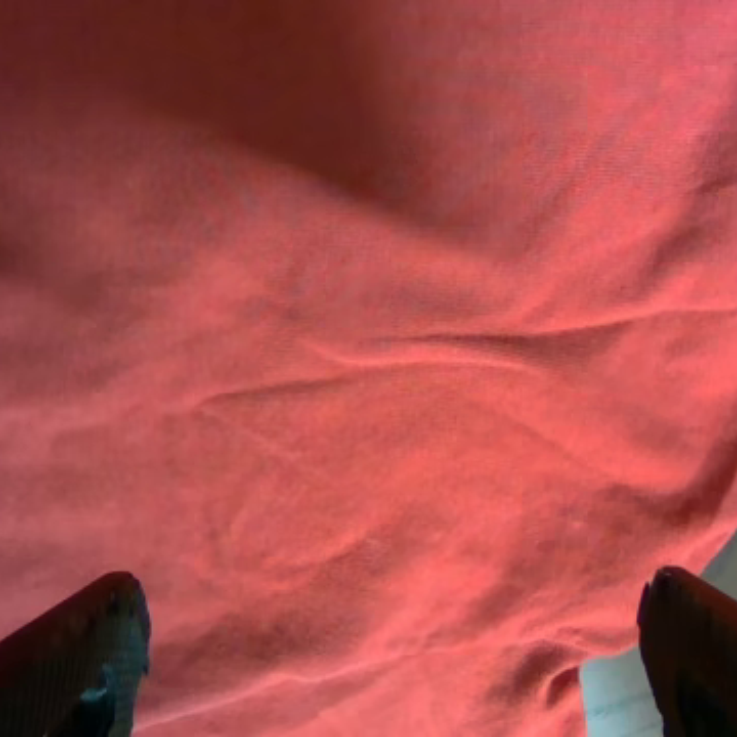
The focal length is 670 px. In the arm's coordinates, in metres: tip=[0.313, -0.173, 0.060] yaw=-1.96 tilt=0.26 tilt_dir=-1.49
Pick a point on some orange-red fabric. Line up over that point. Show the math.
Orange-red fabric: pixel (347, 314)
Spot straight below the gripper: (322, 412)
Offset right in the image ~ 0.006 m
Offset up in the image ~ 0.024 m
Image right, in the arm's axes = (cos(yaw), sin(yaw)) = (cos(-1.96), sin(-1.96)) = (-0.379, -0.925)
Image up, in the arm's axes = (-sin(yaw), cos(yaw)) = (0.925, -0.379)
Move = offset right * image right + offset up * image up = 0.006 * (-0.379, -0.925) + 0.024 * (0.925, -0.379) = (0.020, -0.015) m
Goal = tip + move = (0.313, -0.173) + (0.020, -0.015) = (0.333, -0.188) m
Distance to move = sqrt(0.020**2 + (-0.015)**2) = 0.025 m
Already lined up (within 0.02 m)? 0.025 >= 0.02, so no
